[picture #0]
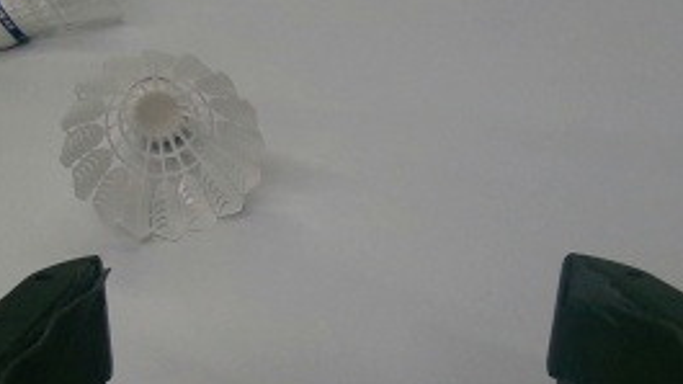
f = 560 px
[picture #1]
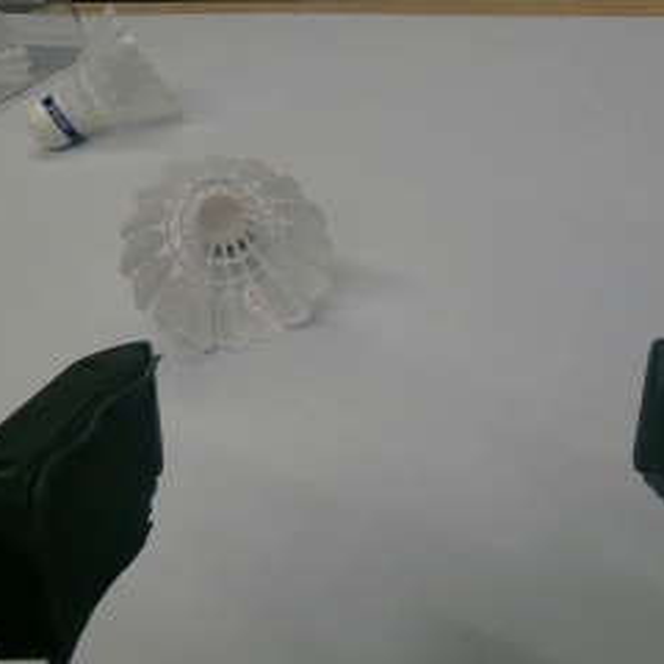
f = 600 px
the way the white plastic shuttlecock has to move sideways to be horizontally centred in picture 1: right.
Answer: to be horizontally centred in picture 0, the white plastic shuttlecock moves right.
